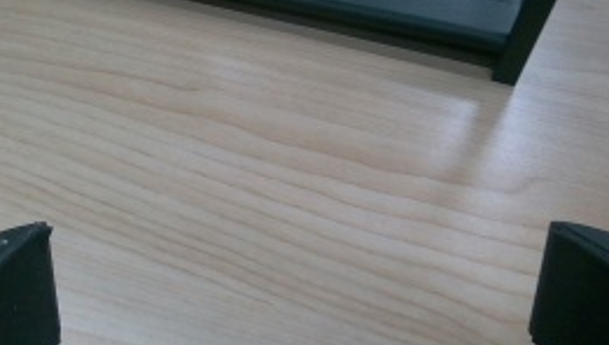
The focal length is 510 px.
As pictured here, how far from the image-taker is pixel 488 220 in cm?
17.1

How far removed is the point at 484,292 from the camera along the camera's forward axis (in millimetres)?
150

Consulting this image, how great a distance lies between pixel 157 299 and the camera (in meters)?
0.135

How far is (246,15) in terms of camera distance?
257mm

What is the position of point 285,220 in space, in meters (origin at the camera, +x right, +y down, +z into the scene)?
(-0.006, 0.015, 0.161)

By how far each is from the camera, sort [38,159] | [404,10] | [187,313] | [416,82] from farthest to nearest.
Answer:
[404,10] → [416,82] → [38,159] → [187,313]

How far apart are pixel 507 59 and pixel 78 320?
195 millimetres

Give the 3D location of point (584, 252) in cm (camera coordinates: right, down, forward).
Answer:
(4.4, 1.3, 8.4)

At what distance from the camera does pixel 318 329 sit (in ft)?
0.441

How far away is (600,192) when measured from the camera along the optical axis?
0.187 metres

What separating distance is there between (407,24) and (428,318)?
14.3cm

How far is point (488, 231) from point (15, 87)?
18.6 centimetres

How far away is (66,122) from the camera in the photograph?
18.5cm

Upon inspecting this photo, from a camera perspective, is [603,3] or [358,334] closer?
[358,334]

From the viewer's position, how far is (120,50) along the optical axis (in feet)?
0.735

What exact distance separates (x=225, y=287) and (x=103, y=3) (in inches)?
7.21

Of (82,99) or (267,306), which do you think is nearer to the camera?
(267,306)

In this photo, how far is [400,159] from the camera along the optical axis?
0.618ft

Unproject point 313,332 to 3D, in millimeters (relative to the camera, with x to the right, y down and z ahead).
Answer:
(2, 43, 134)

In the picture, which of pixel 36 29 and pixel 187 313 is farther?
pixel 36 29

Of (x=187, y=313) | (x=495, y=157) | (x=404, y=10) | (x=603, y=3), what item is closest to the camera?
(x=187, y=313)

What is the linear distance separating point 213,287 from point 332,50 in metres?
0.139

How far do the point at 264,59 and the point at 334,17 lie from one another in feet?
0.134
